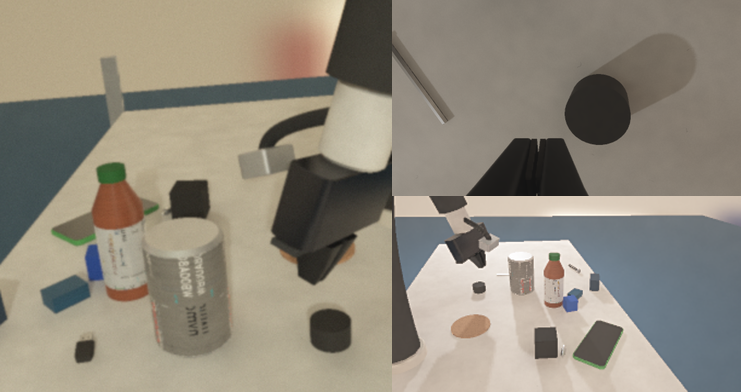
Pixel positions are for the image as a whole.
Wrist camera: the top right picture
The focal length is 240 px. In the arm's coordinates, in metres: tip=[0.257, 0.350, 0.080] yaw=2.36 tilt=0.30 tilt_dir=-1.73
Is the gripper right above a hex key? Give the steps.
Hex key: pixel (408, 73)
Going straight down, the gripper lands at: (570, 88)
Error right in the picture: about -0.115 m
Error up in the picture: about 0.005 m
Picture right, in the arm's axes = (cos(yaw), sin(yaw)) = (cos(2.36), sin(2.36)) = (-0.710, 0.704)
Picture up, in the arm's axes = (-sin(yaw), cos(yaw)) = (-0.704, -0.710)
Move = error right * picture right + error up * picture up = -0.115 * (-0.710, 0.704) + 0.005 * (-0.704, -0.710) = (0.078, -0.085) m
Target = tip + move = (0.257, 0.350) + (0.078, -0.085) = (0.335, 0.265) m
Distance to move = sqrt(0.078^2 + (-0.085)^2) = 0.115 m
Lined up (within 0.02 m)? 0.115 >= 0.02, so no
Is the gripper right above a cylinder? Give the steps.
Cylinder: pixel (598, 110)
Going straight down, the gripper lands at: (570, 88)
Error right in the picture: about 0.019 m
Error up in the picture: about -0.004 m
Picture right, in the arm's axes = (cos(yaw), sin(yaw)) = (cos(2.36), sin(2.36)) = (-0.710, 0.704)
Picture up, in the arm's axes = (-sin(yaw), cos(yaw)) = (-0.704, -0.710)
Move = error right * picture right + error up * picture up = 0.019 * (-0.710, 0.704) + (-0.004) * (-0.704, -0.710) = (-0.011, 0.016) m
Target = tip + move = (0.257, 0.350) + (-0.011, 0.016) = (0.246, 0.366) m
Distance to move = sqrt((-0.011)^2 + 0.016^2) = 0.019 m
Lined up (within 0.02 m)? 0.019 < 0.02, so yes
